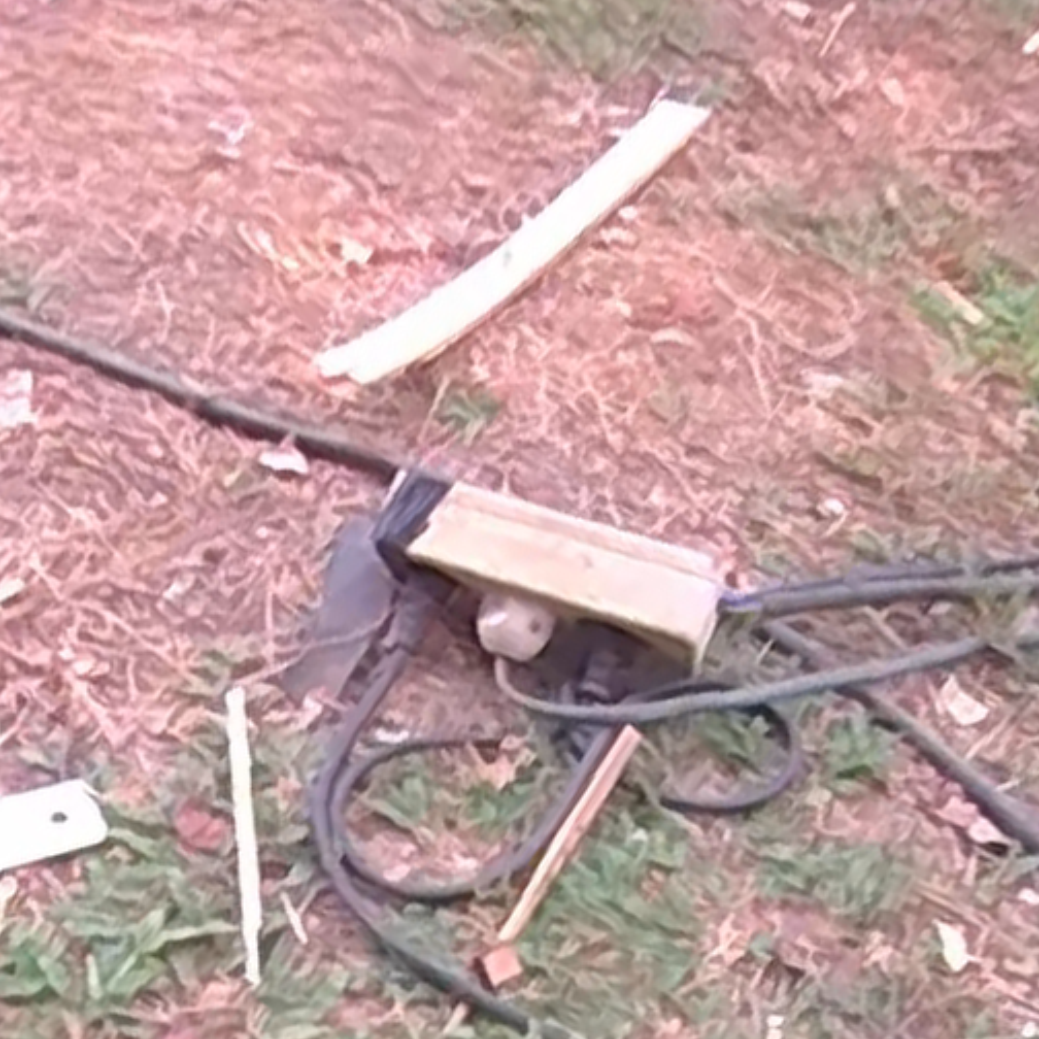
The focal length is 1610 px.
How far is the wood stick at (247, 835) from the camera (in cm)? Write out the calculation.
Endpoints: (234, 685), (256, 986)
Real size ≈ 12.5 cm
Size in the image = √((256 − 234)² + (986 − 685)²) = 302 px
Depth = focal length × real size / size in the image = 1610 × 12.5 / 302 = 66.6 cm
